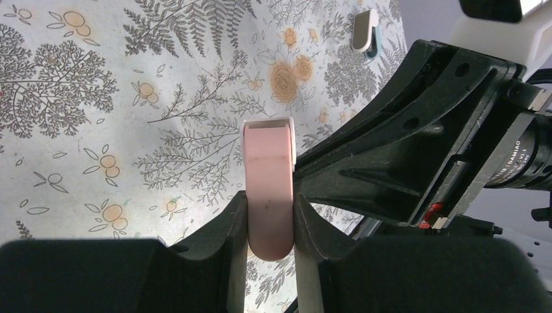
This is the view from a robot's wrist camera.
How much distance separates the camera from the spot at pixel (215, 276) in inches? 2.3
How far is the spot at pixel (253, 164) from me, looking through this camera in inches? 5.1
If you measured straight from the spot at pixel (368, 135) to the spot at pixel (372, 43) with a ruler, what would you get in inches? 13.3
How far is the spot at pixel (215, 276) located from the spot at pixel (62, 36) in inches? 8.0
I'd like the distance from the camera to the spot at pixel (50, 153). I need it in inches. 6.9
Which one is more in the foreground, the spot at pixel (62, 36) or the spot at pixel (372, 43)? spot at pixel (62, 36)
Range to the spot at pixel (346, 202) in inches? 6.9
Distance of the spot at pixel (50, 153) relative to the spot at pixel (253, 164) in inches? 5.5
